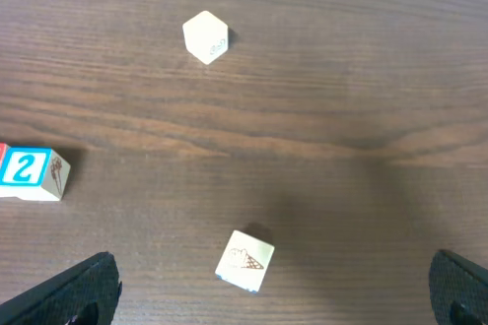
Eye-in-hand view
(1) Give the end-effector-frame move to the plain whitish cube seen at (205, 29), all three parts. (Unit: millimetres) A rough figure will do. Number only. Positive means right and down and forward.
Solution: -60, -59, 241
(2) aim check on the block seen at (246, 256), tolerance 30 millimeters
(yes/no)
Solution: no
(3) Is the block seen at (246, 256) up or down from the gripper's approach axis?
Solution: down
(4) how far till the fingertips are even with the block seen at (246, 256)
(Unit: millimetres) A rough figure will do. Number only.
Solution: 92
